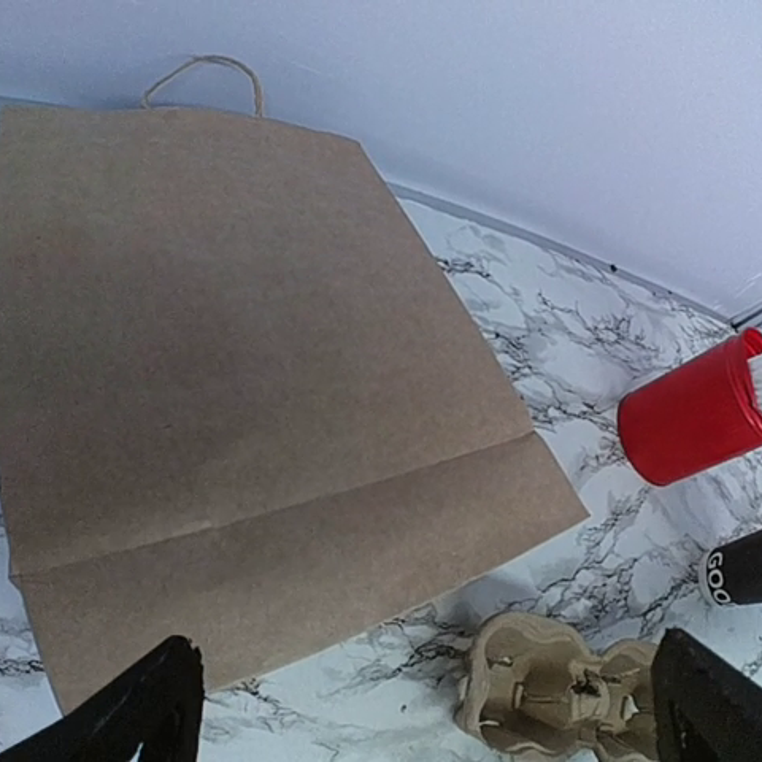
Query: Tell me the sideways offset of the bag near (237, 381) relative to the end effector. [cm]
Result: 7.7 cm to the left or so.
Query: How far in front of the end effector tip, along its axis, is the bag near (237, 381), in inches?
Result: Roughly 5.2 in ahead of the tips.
